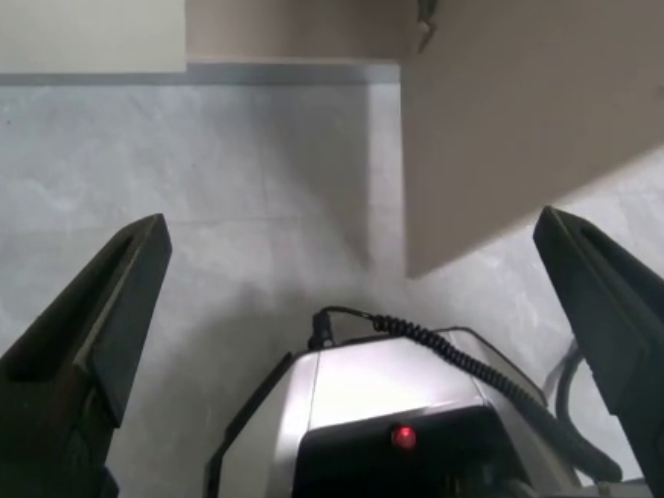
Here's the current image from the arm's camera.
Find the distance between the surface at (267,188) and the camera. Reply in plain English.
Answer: Looks like 90.2 centimeters.
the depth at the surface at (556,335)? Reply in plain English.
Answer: 97.6 centimeters or so.
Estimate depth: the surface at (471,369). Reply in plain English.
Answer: Close to 60.6 centimeters.
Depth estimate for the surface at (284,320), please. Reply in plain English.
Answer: That's 84.3 centimeters.
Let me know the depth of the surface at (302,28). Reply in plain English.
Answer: It's 85.5 centimeters away.
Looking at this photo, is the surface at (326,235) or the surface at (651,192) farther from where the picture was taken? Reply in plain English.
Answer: The surface at (651,192), by depth.
